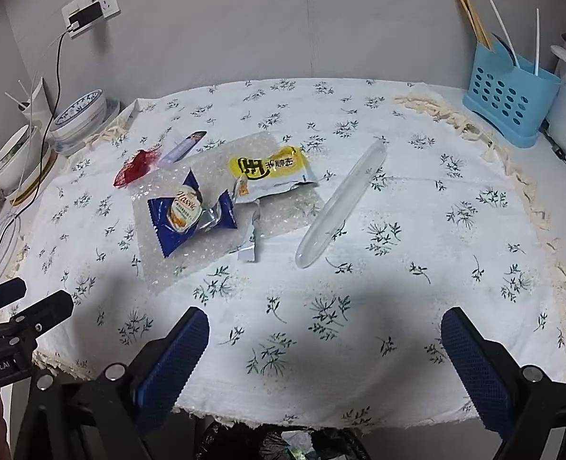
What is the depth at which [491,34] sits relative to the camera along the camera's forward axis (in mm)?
333

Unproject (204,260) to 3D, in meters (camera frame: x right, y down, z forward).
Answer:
(-0.085, 0.033, 0.306)

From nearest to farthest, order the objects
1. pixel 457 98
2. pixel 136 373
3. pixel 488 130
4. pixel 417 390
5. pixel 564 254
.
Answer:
pixel 136 373, pixel 417 390, pixel 564 254, pixel 488 130, pixel 457 98

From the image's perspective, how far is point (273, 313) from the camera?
265 mm

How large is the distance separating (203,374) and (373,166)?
307 mm

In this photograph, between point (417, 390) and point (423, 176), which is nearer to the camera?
point (417, 390)

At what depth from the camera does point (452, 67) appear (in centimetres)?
43.2

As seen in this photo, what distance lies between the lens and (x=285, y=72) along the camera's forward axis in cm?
51.8

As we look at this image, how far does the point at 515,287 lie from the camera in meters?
0.23

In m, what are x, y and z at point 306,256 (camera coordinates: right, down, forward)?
(0.024, 0.026, 0.294)

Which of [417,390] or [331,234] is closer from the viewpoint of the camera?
[417,390]

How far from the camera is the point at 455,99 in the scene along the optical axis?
0.44m

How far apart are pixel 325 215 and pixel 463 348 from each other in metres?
0.25

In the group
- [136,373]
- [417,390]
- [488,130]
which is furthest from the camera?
[488,130]

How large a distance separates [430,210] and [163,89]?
59.5 centimetres

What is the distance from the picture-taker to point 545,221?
25.9 centimetres

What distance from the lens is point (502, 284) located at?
234 mm

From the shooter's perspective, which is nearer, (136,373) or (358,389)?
(136,373)

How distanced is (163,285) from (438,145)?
1.319 ft

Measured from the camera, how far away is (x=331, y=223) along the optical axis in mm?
313

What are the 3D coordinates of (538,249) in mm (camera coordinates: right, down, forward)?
(293, 23, 243)

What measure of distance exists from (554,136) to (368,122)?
35.1cm

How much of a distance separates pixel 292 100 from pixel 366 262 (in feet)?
1.10
